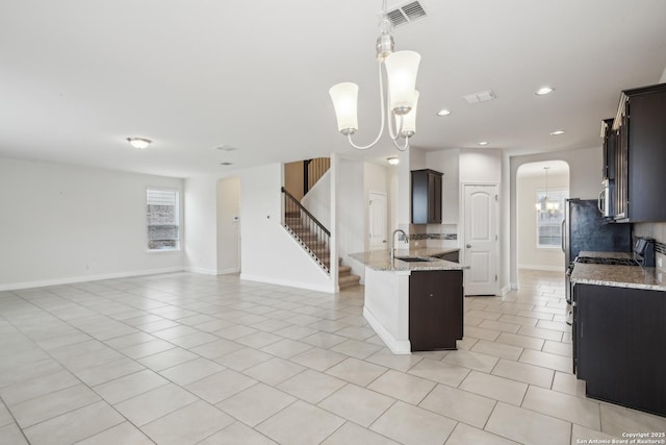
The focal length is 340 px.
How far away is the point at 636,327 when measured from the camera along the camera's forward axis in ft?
7.79

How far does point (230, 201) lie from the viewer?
9656mm

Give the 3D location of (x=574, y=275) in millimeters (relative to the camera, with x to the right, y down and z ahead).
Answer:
(1980, 434, 2771)

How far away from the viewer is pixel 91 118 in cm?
442

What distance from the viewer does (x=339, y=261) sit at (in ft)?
26.3

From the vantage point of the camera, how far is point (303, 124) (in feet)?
15.7

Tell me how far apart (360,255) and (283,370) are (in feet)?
6.14

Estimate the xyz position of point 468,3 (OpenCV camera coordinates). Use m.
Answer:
(0.86, -1.38, 2.14)

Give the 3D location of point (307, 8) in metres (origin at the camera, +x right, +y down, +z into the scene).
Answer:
(-0.16, -1.38, 2.18)

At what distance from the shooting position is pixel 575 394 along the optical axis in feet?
8.66

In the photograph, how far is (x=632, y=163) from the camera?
2570 millimetres

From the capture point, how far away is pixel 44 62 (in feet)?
9.48

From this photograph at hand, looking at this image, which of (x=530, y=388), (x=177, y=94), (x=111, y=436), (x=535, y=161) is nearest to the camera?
(x=111, y=436)

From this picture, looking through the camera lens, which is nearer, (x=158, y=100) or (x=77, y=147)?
(x=158, y=100)

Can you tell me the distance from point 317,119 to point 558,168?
7.22 m

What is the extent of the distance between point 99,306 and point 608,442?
6.61m

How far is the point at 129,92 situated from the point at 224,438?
3406 mm

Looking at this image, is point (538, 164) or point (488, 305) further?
point (538, 164)

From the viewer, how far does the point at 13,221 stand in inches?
279

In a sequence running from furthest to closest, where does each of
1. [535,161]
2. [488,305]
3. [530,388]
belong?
[535,161] → [488,305] → [530,388]

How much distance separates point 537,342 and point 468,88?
2900mm

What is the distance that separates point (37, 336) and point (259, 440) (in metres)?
3.74

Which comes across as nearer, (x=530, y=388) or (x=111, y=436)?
(x=111, y=436)
